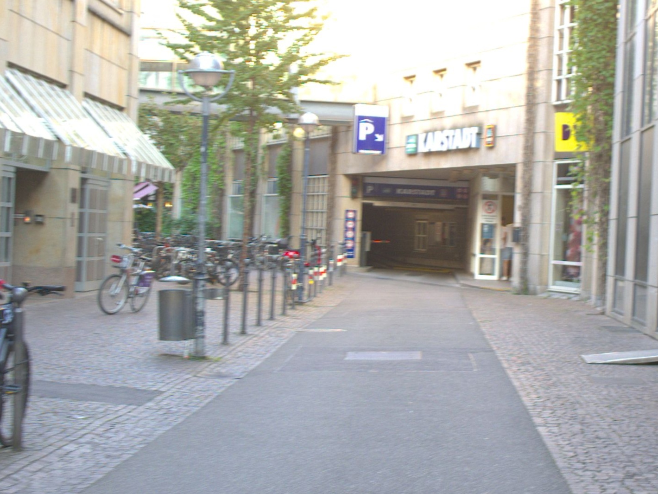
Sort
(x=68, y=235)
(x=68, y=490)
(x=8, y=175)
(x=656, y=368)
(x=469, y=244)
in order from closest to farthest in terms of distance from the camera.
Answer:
(x=68, y=490), (x=656, y=368), (x=8, y=175), (x=68, y=235), (x=469, y=244)

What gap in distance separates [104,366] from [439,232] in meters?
42.7

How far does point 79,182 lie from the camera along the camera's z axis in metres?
29.1

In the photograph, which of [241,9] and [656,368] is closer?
[656,368]

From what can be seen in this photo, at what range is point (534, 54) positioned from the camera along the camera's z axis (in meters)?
39.9

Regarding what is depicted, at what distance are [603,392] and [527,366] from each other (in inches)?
109

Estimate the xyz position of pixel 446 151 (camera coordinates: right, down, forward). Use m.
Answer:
(3.34, -2.69, 45.15)

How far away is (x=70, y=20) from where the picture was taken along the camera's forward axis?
91.1 ft

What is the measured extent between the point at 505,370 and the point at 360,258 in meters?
32.6

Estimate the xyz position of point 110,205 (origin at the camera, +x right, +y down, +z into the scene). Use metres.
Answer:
(-4.55, -0.86, 32.98)

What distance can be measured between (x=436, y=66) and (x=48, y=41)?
71.0 feet

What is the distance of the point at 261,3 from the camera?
37.1 meters

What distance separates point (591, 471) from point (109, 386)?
613cm

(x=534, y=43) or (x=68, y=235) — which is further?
(x=534, y=43)

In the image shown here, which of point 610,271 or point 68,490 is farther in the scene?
point 610,271

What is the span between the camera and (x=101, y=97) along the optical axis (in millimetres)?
30771

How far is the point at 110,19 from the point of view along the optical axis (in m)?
30.9

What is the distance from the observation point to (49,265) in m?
29.1

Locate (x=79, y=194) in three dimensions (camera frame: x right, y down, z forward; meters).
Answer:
(-4.57, -0.96, 29.05)

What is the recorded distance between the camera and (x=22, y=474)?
9.65m

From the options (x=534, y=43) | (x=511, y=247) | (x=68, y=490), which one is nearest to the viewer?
(x=68, y=490)

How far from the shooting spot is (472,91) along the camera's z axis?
144 feet

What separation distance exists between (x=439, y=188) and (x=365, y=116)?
4.52 meters
